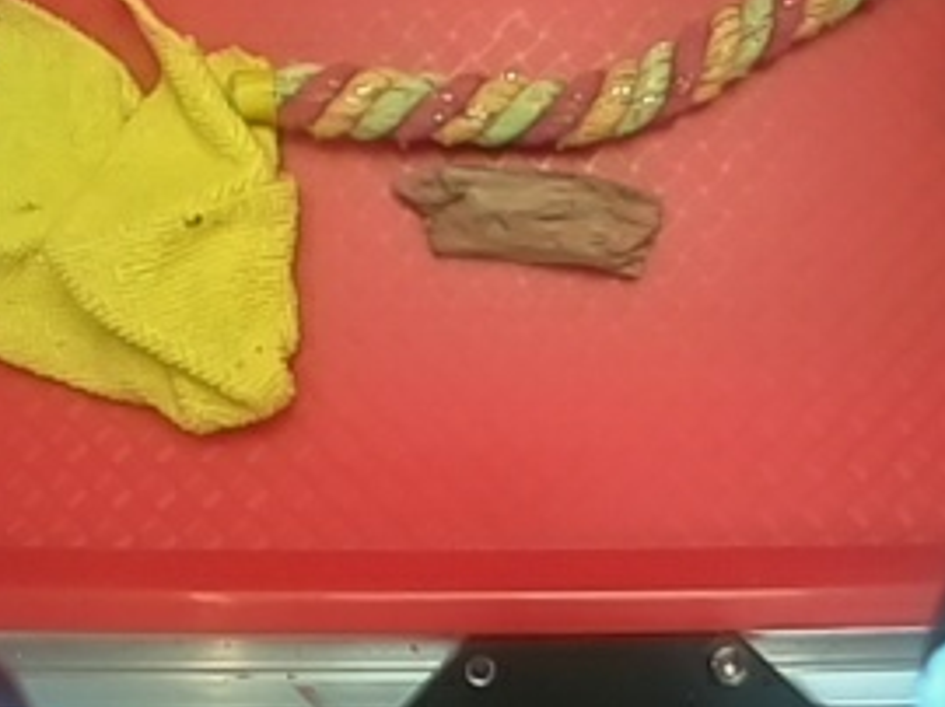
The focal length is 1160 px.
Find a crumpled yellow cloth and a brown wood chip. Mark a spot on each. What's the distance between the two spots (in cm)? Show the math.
Crumpled yellow cloth: pixel (117, 229), depth ≈ 28.3 cm
Brown wood chip: pixel (537, 211), depth ≈ 28.6 cm
Offset across the image ≈ 10.3 cm
Depth offset = 28.6 − 28.3 = 0.3 cm
Distance = √(offset across the image² + depth offset²) = √(10.3² + 0.3²) = 10.3 cm
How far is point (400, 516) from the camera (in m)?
0.289
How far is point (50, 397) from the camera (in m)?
0.290
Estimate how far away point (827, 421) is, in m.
0.292
